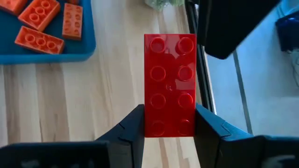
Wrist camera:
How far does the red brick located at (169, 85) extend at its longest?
I'd put the red brick located at (169, 85) at 2.5 in.
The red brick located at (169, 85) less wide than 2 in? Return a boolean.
true
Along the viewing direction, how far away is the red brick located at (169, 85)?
I'd estimate 3.6 in.
